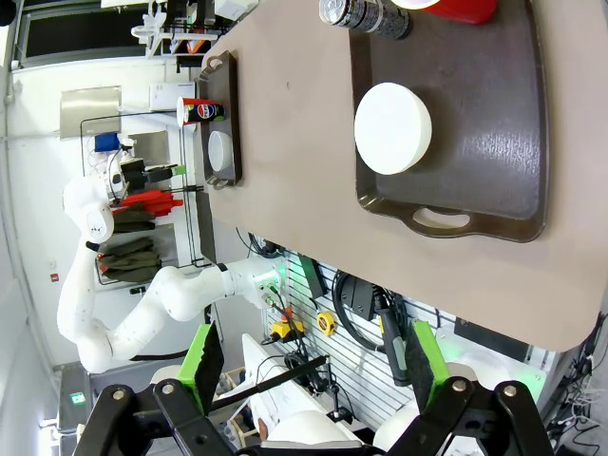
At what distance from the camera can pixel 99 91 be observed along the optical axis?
3.331 meters

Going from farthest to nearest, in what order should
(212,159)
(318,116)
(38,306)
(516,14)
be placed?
(38,306), (212,159), (318,116), (516,14)

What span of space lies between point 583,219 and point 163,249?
4.239m

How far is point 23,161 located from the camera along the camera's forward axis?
3047mm

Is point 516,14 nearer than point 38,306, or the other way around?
point 516,14

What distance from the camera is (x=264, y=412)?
1.345 meters

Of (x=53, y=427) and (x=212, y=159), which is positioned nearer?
(x=212, y=159)

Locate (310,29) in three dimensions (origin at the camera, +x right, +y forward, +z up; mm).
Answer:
(10, 564, 385)

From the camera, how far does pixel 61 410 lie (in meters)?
3.148

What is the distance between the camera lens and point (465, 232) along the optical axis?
363mm

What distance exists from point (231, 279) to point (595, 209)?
0.977 m

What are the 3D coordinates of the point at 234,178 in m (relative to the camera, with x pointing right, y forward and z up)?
(-0.191, 0.910, 0.156)

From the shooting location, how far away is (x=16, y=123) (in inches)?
113.52

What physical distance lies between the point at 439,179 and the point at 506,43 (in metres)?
0.191

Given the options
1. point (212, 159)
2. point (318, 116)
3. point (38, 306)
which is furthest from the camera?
point (38, 306)

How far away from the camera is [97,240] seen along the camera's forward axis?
78.1cm

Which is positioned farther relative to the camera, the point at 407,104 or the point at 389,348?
the point at 389,348

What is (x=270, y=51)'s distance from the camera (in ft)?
2.287

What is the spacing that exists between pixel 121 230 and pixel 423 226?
152.66 inches

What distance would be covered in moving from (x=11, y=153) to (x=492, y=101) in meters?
4.614

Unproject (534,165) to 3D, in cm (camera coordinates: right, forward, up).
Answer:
(24.0, 30.0, 7.3)

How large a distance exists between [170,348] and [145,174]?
4.116 meters

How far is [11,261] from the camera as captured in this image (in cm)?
309.7
